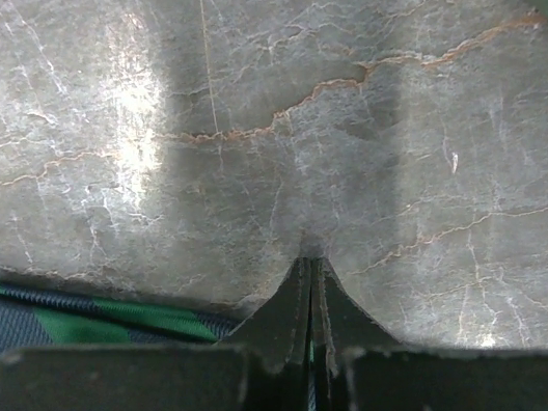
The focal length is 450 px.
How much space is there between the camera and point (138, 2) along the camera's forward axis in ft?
0.407

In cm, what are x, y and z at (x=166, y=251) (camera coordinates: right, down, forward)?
(-3.6, 1.6, 15.4)

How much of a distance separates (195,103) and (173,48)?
0.016 metres

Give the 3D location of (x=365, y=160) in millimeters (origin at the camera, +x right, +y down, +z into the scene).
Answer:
(28, -14, 136)

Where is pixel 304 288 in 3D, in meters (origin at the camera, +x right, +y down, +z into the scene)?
(0.008, 0.021, 0.112)

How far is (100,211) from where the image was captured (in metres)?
0.150

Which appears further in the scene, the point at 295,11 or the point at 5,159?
the point at 5,159

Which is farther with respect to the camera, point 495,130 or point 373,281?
point 373,281

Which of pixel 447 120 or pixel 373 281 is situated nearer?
pixel 447 120

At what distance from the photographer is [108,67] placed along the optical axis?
0.132m

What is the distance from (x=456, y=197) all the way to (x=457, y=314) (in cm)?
4.6

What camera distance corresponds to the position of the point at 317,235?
14.7 centimetres

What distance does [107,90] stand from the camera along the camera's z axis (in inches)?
5.29

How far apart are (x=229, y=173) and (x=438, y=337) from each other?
96 millimetres

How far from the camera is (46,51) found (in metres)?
0.131

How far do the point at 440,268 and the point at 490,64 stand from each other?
0.219 feet

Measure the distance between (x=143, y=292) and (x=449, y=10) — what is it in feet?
0.432

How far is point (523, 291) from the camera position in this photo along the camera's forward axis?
0.149 meters

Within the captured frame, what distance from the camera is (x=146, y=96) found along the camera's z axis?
134mm

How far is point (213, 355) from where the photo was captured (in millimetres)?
34

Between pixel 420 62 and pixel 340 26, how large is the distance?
0.080 feet
